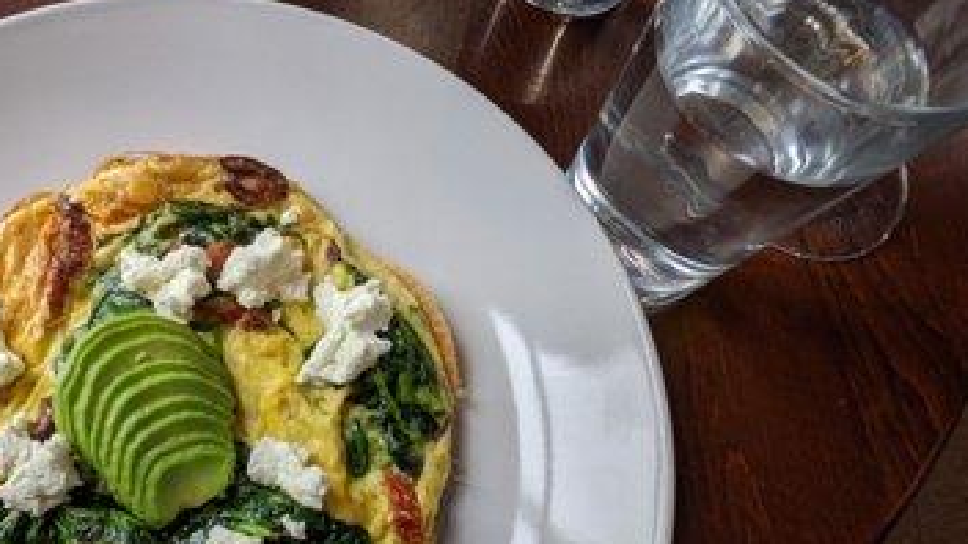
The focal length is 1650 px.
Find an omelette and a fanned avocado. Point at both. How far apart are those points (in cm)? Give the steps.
Omelette: at (163, 457), depth ≈ 45.2 cm
Fanned avocado: at (149, 413), depth ≈ 45.2 cm
Difference in the image plane ≈ 1.3 cm
Depth difference = 45.2 - 45.2 = 0.0 cm
Total distance = sqrt(difference in the image plane^2 + depth difference^2) = sqrt(1.3^2 + 0.0^2) = 1.3 cm
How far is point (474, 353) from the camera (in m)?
0.482
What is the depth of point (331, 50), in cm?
49.3
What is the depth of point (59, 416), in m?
0.464
